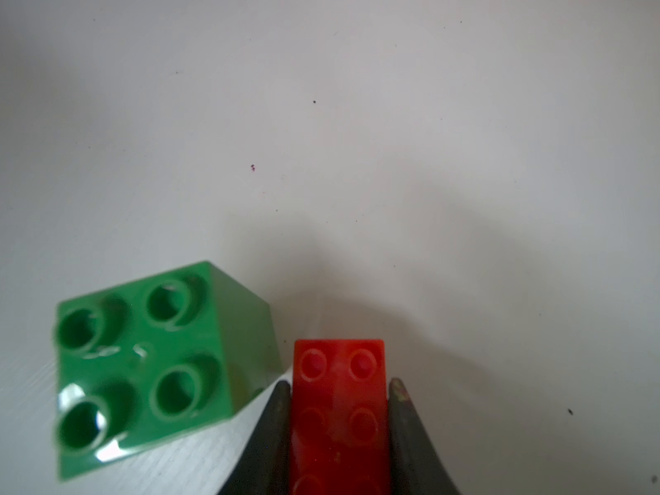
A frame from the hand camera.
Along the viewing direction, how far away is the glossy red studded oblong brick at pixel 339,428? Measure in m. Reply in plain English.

It's about 0.08 m away.

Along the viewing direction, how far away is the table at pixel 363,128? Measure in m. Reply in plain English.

It's about 0.17 m away.

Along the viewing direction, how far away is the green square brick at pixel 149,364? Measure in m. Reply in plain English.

It's about 0.06 m away.

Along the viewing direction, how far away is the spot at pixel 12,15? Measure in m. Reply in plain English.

It's about 0.18 m away.

